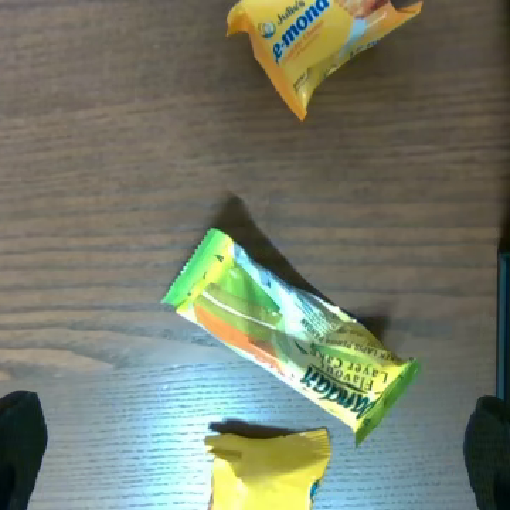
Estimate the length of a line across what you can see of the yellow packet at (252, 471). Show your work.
Actual span ≈ 5.6 cm
Endpoints: (213, 474), (324, 468)
Span in the image = √((324 - 213)² + (474 - 468)²) = 111 px
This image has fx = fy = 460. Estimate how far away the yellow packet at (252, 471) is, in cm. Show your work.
Distance from the camera = focal length · actual span / span in the image = 460 · 5.6 / 111 = 23.2 cm
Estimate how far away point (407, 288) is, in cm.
23.8
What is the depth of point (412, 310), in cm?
23.8
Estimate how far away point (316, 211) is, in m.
0.239
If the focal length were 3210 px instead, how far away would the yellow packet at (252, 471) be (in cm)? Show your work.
Distance from the camera = focal length · actual span / span in the image = 3210 · 5.6 / 111 = 161.9 cm
